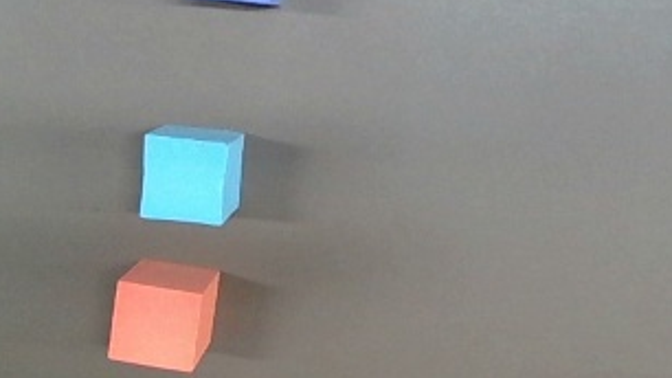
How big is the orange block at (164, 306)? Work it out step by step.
Physical size: about 7.4 cm
Endpoints: (155, 364), (171, 264)
Size in the image = sqrt((171 - 155)^2 + (364 - 264)^2) = 101 px
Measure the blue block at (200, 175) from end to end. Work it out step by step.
Physical size: about 6.9 cm
Endpoints: (142, 170), (241, 179)
Size in the image = sqrt((241 - 142)^2 + (179 - 170)^2) = 99 px
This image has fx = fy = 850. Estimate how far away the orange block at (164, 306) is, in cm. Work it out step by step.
Distance from the camera = focal length * physical size / size in the image = 850 * 7.4 / 101 = 62.3 cm
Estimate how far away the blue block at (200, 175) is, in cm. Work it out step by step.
Distance from the camera = focal length * physical size / size in the image = 850 * 6.9 / 99 = 59.2 cm
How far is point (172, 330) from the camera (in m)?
0.609
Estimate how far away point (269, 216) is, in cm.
65.9
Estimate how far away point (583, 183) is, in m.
0.658
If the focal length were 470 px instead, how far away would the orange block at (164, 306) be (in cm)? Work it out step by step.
Distance from the camera = focal length * physical size / size in the image = 470 * 7.4 / 101 = 34.4 cm
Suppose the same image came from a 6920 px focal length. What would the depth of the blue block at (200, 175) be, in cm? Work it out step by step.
Distance from the camera = focal length * physical size / size in the image = 6920 * 6.9 / 99 = 482.3 cm
